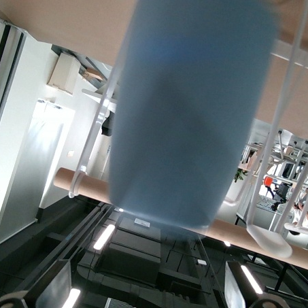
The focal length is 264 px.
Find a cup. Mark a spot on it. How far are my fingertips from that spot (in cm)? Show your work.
Where the fingertips would meet: at (149, 265), depth ≈ 16.4 cm
Cup: at (187, 116), depth ≈ 13.0 cm
Ahead = object depth - fingertip depth = 13.0 - 16.4 = -3.4 cm
Right of the fingertips ≈ 2.1 cm
Down from the fingertips ≈ -8.7 cm
Distance = sqrt(ahead^2 + right^2 + down^2) = sqrt((-3.4)^2 + 2.1^2 + (-8.7)^2) = 9.6 cm
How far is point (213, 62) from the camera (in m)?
0.125
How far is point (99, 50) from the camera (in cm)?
46.3
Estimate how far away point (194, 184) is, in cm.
14.1
